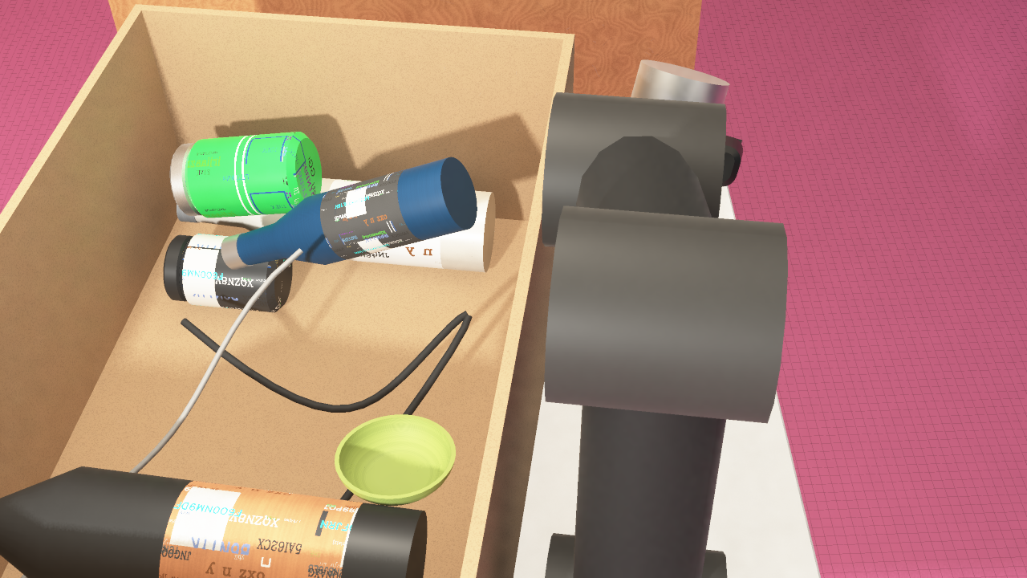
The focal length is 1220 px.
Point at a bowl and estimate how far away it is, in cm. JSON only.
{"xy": [395, 459], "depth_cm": 84.7}
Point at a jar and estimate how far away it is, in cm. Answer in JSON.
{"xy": [217, 282], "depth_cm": 108.9}
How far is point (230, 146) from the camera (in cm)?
108.2
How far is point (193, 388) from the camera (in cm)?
106.6
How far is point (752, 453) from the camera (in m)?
1.014
